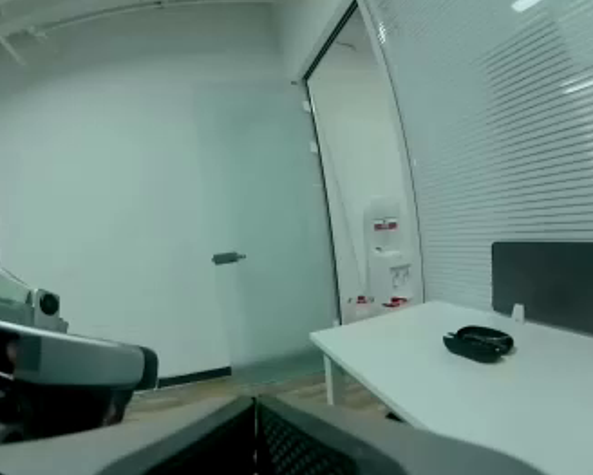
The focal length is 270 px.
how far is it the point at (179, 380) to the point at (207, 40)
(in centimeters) About 258 centimetres
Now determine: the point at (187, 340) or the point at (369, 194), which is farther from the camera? The point at (369, 194)
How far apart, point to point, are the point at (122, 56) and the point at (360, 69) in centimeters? About 203 centimetres
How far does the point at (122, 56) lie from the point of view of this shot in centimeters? About 163 centimetres
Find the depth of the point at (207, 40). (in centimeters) About 183 centimetres
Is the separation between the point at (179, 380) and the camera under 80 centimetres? Nope
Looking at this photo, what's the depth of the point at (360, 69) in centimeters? About 236 centimetres
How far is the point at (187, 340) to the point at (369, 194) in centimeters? About 182 centimetres
